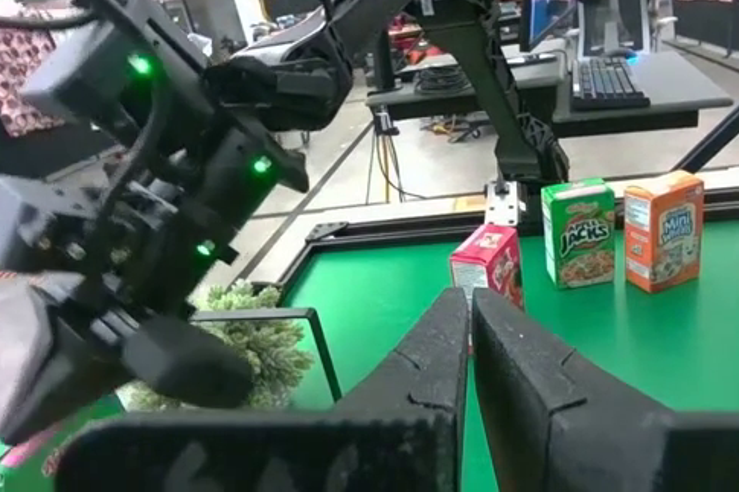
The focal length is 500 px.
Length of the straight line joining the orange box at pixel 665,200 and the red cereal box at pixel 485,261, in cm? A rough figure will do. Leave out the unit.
21
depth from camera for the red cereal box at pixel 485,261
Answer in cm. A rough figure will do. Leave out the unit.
46
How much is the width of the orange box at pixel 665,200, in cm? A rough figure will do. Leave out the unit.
8
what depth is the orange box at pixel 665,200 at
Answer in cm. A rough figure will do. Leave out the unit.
52
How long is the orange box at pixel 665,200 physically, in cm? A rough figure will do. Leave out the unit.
13
